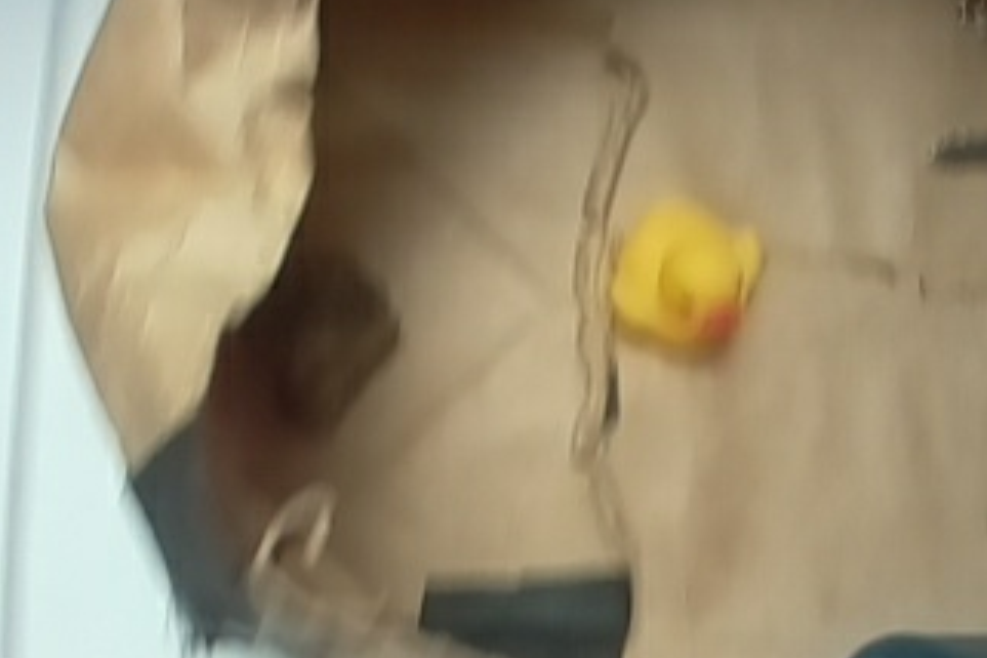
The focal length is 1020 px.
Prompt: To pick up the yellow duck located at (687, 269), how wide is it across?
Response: Roughly 3.1 centimetres.

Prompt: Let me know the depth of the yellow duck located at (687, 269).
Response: Roughly 22.2 centimetres.

